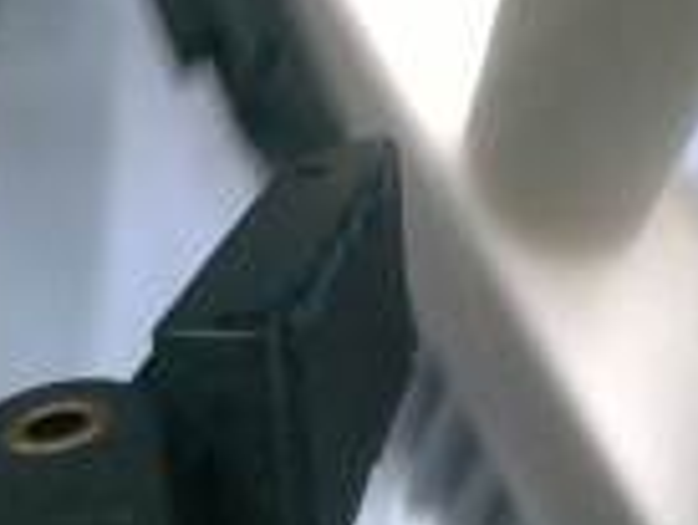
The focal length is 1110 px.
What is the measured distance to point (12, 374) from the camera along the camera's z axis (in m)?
0.264

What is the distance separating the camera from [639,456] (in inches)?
3.35

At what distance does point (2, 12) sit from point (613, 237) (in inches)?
11.47

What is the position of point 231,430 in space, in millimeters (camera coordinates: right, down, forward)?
(-7, 10, 73)

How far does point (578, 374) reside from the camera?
8.9 centimetres

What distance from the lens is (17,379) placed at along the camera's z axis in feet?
0.864

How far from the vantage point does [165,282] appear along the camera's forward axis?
0.911 ft

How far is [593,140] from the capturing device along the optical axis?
0.292 feet

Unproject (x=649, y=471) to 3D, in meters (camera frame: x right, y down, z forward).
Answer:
(0.023, 0.016, 0.084)

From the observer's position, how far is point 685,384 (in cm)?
8.8

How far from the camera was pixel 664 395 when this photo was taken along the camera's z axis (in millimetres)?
88

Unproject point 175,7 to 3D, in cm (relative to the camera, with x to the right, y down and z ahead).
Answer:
(-2.2, -3.4, 15.3)

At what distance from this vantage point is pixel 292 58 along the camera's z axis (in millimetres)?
138
